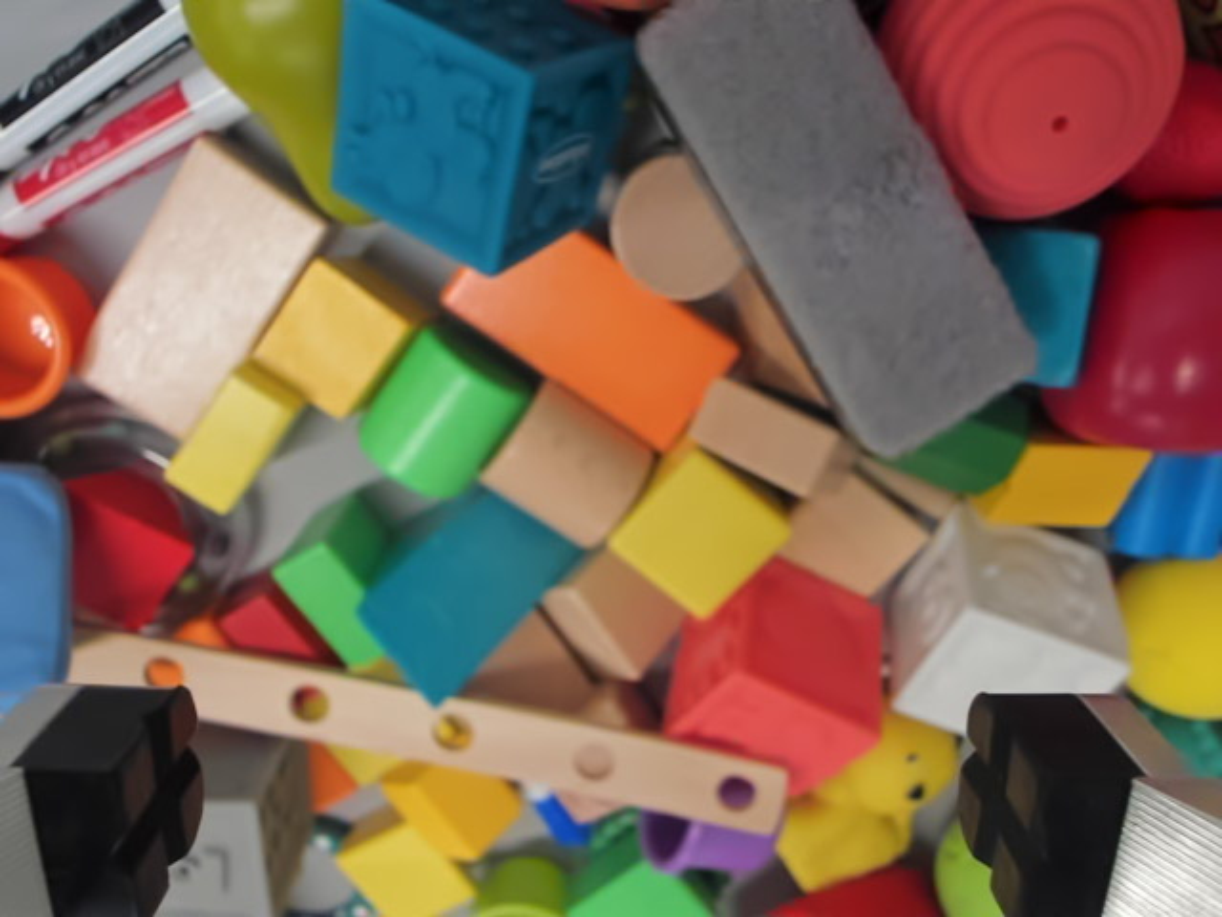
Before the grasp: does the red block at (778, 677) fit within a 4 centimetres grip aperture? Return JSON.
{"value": false}
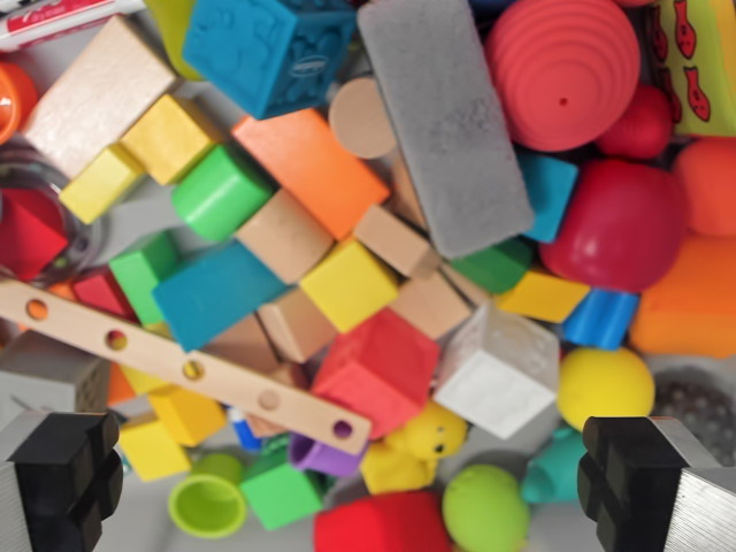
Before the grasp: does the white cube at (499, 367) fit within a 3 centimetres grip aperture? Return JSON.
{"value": false}
